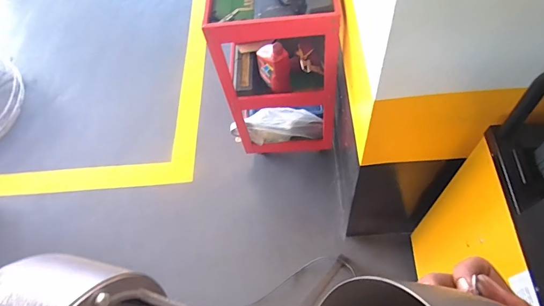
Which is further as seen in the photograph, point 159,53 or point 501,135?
point 159,53

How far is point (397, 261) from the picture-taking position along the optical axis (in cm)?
123.5

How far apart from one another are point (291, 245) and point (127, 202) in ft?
2.299

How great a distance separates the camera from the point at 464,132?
72.5cm

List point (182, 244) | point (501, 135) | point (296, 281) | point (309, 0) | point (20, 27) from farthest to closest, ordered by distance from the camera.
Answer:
point (20, 27), point (182, 244), point (296, 281), point (309, 0), point (501, 135)

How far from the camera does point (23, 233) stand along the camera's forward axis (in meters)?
1.456

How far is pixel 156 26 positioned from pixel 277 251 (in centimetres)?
140.9

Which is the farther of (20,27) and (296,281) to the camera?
(20,27)

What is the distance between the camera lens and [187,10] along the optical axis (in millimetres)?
2003

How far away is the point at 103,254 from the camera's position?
4.718 feet

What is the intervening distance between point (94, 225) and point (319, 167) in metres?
0.947

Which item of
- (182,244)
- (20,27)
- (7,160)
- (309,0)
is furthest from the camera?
(20,27)

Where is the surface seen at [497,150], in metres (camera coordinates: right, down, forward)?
(0.394, -0.004, 0.641)

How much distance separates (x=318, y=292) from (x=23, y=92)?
1703 mm

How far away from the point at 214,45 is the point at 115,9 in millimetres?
1560

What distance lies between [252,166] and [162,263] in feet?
1.694

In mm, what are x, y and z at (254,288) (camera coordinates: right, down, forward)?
(-64, 499, 1348)

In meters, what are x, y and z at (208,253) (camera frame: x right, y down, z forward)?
(-0.247, 0.391, 1.422)

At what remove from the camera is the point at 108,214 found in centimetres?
150.2

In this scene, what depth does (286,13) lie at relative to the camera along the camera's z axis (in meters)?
0.909

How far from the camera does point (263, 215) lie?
1.422m

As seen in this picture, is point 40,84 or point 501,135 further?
point 40,84

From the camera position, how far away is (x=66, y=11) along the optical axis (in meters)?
2.163
